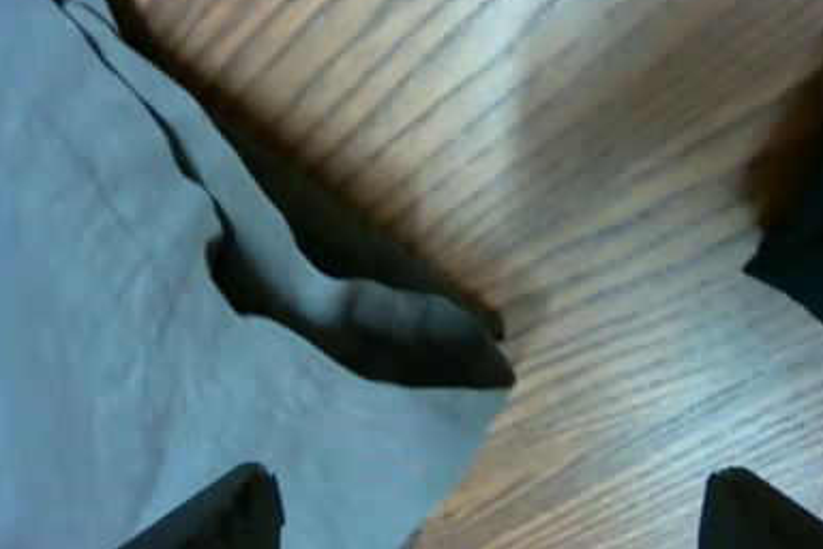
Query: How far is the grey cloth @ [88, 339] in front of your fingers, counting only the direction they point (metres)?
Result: About 0.141 m along the axis.
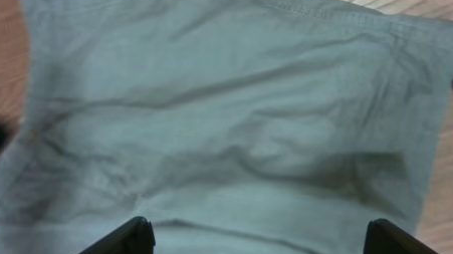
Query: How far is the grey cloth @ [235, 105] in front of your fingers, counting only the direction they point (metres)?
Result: About 0.269 m along the axis.
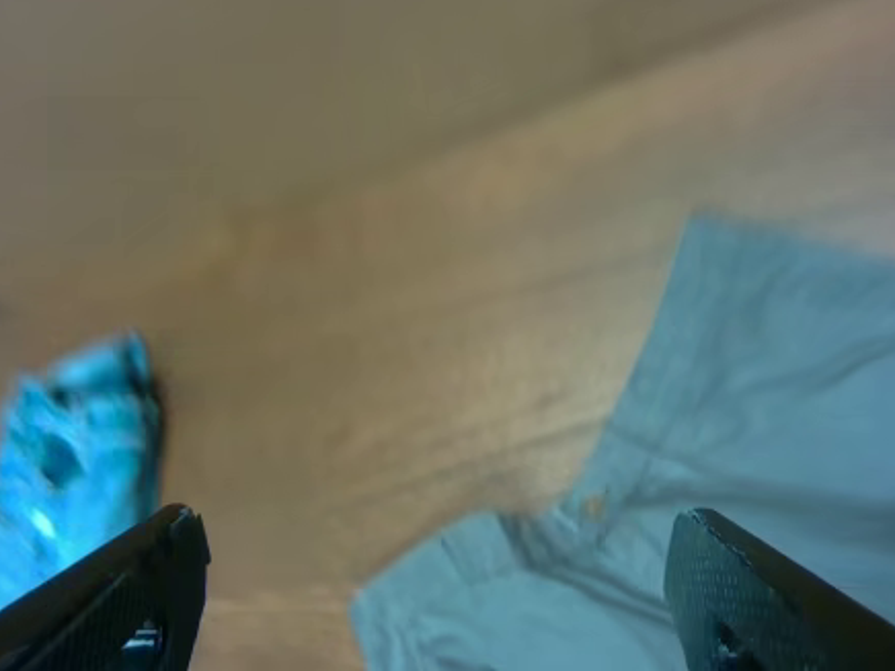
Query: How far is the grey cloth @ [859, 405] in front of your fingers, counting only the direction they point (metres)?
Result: About 0.257 m along the axis.
